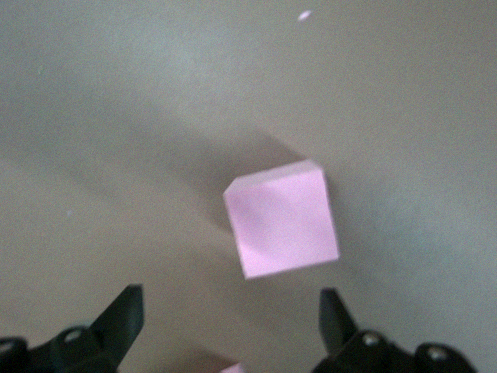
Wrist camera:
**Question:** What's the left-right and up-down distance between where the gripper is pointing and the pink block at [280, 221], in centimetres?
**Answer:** Right 2.9 centimetres, up 4.1 centimetres.

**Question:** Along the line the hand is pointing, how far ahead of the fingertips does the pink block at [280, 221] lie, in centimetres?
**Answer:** 2.7 centimetres.

